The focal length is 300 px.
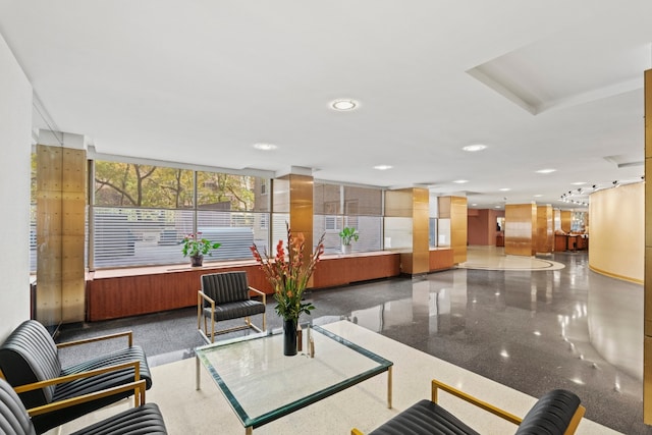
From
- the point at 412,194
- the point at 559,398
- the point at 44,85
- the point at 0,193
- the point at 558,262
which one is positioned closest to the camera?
the point at 559,398

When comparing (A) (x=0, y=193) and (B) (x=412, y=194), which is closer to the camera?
(A) (x=0, y=193)

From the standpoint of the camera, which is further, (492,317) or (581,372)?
(492,317)

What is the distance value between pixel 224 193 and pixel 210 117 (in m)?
3.41

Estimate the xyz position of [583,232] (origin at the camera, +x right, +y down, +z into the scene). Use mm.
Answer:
(16339, 971, 19172)

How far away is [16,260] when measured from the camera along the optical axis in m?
2.22

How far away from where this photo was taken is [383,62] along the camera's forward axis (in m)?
2.18

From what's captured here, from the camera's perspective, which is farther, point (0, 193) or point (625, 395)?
point (625, 395)

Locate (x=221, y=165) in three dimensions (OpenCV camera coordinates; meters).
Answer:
(-2.16, -1.07, 6.24)

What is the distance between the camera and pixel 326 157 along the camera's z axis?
546 cm

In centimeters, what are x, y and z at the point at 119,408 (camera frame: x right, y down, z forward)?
(-178, 165, 261)

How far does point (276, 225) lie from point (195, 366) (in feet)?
13.5

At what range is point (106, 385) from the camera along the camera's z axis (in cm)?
209

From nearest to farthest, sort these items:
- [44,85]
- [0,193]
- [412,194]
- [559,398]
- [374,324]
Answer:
[559,398] → [0,193] → [44,85] → [374,324] → [412,194]

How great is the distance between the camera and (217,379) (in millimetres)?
2355

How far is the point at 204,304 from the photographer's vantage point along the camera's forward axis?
435 cm

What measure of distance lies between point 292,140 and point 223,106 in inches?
54.8

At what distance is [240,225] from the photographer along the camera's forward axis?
6.81 meters

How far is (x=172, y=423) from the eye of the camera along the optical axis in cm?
240

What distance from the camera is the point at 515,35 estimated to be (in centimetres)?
182

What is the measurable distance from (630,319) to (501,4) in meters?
6.25

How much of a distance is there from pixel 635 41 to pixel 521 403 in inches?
114

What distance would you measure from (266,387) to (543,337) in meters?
4.00
